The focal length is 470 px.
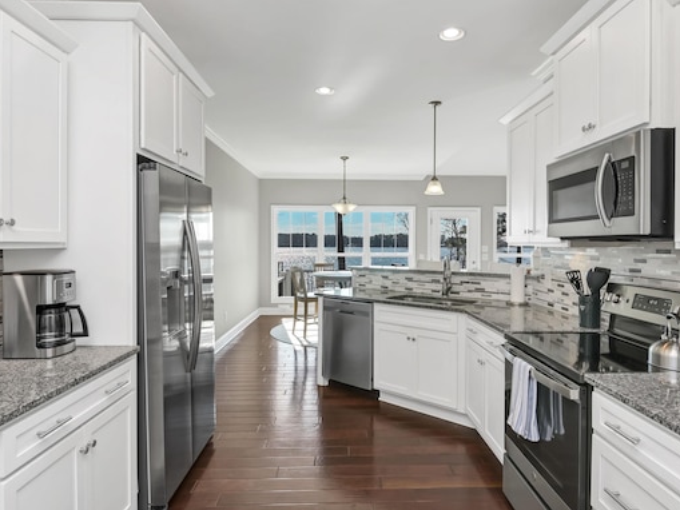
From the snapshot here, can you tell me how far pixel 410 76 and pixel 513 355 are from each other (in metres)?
2.44

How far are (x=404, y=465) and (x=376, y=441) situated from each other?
392 mm

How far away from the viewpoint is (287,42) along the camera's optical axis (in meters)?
3.13

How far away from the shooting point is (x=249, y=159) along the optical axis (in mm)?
7477

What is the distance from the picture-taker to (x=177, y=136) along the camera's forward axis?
2677 mm

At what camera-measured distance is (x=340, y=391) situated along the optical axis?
432 centimetres

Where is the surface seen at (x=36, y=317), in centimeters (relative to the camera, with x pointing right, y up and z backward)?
(-124, -25, -197)

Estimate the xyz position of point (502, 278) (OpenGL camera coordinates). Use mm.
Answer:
(1341, -192, -3834)

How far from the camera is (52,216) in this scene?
6.86ft

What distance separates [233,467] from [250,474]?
0.15 m

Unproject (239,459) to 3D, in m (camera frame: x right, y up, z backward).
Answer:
(-0.62, -1.28, -2.95)

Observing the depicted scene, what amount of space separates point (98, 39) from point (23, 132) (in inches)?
25.0

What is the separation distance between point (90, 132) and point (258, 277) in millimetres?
6742

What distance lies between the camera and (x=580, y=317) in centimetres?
254

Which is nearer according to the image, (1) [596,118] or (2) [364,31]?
(1) [596,118]

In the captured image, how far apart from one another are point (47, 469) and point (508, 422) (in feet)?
6.24

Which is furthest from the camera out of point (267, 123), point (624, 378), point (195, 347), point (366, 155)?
point (366, 155)

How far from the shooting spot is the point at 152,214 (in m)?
2.26

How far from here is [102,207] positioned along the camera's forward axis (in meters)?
2.23

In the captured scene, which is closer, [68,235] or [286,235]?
[68,235]

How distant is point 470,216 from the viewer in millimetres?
9040

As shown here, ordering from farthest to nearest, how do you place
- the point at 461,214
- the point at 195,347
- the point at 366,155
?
the point at 461,214 > the point at 366,155 > the point at 195,347
